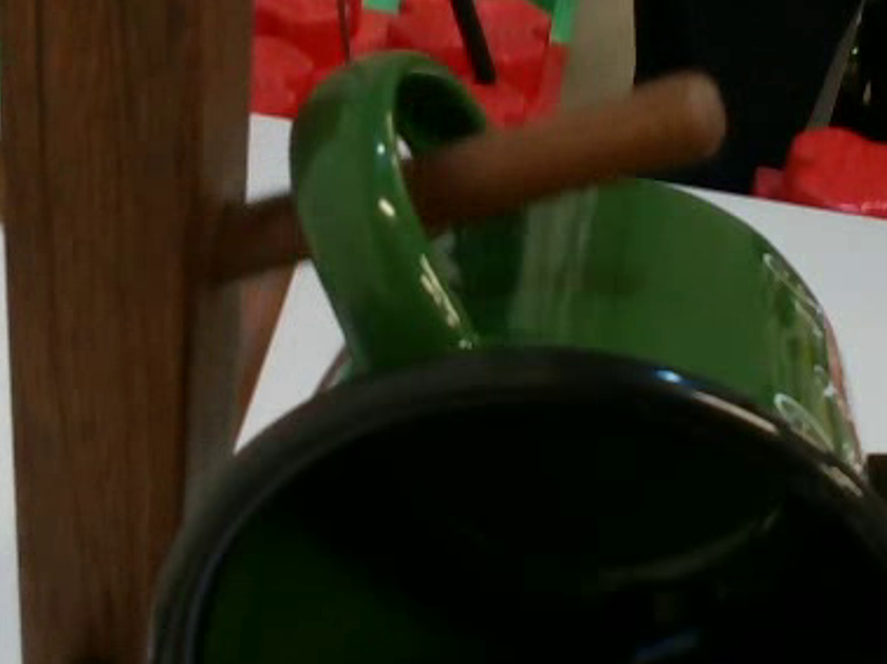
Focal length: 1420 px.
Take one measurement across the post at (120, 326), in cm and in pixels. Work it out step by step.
True size ≈ 2.7 cm
Edges: (10, 326), (238, 326)
Size in pixels = 238 − 10 = 228 px
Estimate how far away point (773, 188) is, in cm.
102.2
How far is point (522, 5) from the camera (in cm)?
116.1
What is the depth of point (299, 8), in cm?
107.9
